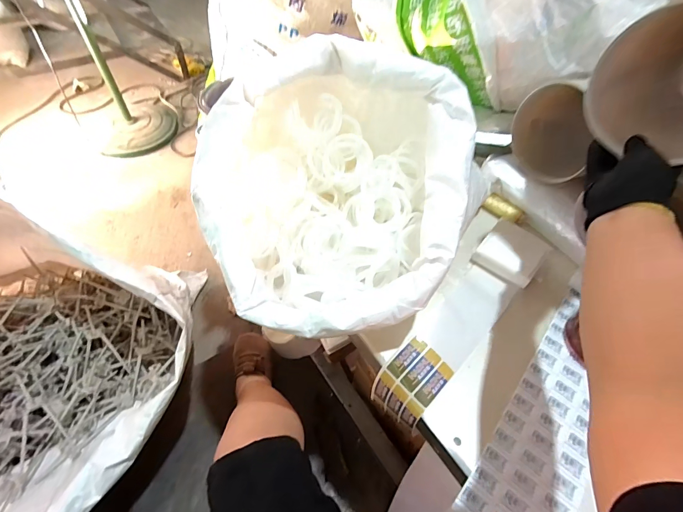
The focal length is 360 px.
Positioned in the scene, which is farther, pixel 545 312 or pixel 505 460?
pixel 545 312

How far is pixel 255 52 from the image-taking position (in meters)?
1.19

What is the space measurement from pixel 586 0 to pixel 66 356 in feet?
4.06

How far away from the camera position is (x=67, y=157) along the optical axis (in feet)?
4.95

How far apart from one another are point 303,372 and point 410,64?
733 millimetres

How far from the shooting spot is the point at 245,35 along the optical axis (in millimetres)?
1173

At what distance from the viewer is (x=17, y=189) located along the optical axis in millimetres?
1379

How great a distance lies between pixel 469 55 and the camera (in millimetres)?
634

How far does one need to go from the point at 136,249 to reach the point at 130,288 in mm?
751

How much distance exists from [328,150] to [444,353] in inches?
13.11

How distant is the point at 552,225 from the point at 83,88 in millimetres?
2229

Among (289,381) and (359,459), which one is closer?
(359,459)

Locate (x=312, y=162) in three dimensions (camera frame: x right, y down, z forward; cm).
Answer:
(-4.2, -13.6, 52.0)

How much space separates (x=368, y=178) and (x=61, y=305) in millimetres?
823

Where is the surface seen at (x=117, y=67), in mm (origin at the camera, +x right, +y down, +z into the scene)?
(-1105, -932, 1760)

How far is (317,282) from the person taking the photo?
0.49 meters

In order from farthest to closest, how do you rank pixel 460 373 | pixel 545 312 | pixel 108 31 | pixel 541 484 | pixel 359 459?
pixel 108 31
pixel 359 459
pixel 545 312
pixel 460 373
pixel 541 484

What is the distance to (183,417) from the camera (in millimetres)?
849

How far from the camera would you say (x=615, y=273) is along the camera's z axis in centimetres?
30.2

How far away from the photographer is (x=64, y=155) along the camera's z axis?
4.948 ft

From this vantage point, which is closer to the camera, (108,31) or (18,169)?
(18,169)

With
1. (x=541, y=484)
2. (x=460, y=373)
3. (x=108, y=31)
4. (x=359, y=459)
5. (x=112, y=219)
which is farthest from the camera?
(x=108, y=31)

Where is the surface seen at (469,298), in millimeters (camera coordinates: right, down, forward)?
(192, 63, 532)
